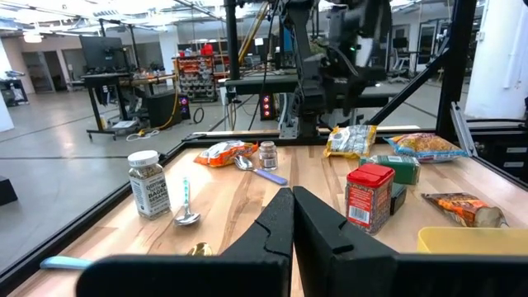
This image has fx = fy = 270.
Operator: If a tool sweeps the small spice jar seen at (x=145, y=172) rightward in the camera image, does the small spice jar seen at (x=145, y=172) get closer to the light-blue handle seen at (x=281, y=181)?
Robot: Yes
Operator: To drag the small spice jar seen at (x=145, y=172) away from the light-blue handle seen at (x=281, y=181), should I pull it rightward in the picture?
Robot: No
